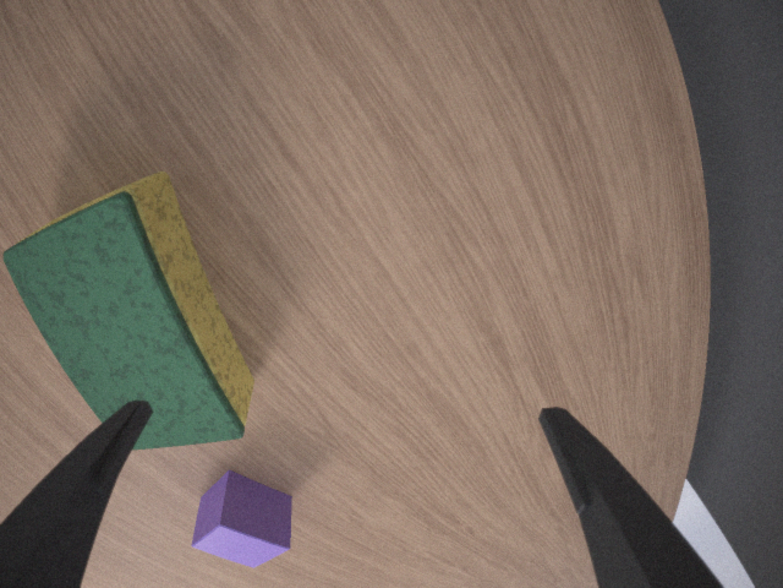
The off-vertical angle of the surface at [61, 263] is 90 degrees.
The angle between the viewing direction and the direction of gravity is 30 degrees.
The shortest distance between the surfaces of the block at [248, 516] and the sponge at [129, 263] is 6.8 centimetres.
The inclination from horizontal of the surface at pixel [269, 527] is 90 degrees.
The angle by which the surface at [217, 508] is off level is 89 degrees.
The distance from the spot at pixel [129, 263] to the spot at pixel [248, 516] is 17.4 centimetres.
